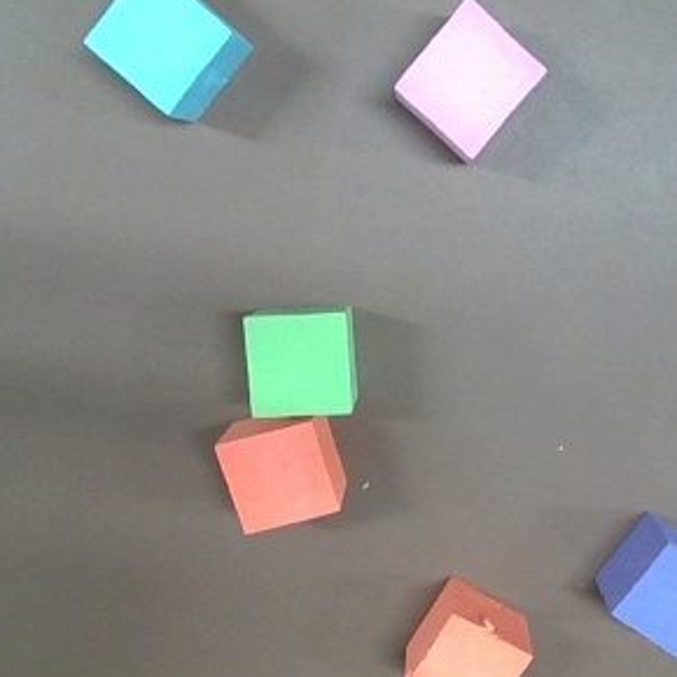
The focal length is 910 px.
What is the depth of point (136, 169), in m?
0.561
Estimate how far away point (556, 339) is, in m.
0.576
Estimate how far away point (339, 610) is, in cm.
62.4
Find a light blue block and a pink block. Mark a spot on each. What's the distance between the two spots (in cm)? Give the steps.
Light blue block: at (164, 43), depth ≈ 48.8 cm
Pink block: at (470, 78), depth ≈ 48.6 cm
Offset in the image plane ≈ 16.7 cm
Depth offset = 48.8 - 48.6 = 0.2 cm
Straight-line distance = √(offset in the image plane² + depth offset²) = √(16.7² + 0.2²) = 16.7 cm
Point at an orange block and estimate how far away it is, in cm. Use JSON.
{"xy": [470, 654], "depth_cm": 56.5}
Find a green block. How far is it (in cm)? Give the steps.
Position in the image: (299, 351)
Edges: (247, 365), (352, 360)
Apparent size = √((352 - 247)² + (365 - 360)²) = 105 px
Physical size ≈ 6.1 cm
Distance = focal length · physical size / apparent size = 910 · 6.1 / 105 = 52.9 cm
